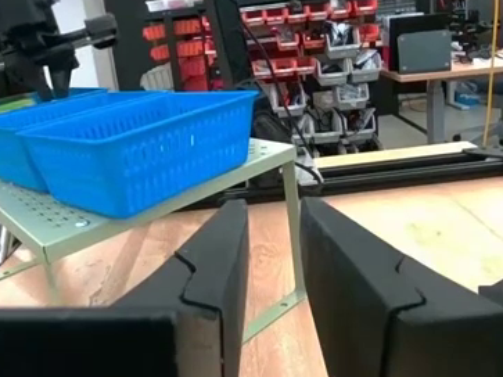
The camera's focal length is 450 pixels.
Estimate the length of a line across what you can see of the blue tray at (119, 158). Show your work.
True span ≈ 15.3 cm
Edges: (45, 180), (249, 130)
Span in pixels = √((249 − 45)² + (180 − 130)²) = 210 px
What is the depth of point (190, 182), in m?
0.32
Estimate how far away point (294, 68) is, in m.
2.18
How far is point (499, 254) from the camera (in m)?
0.46
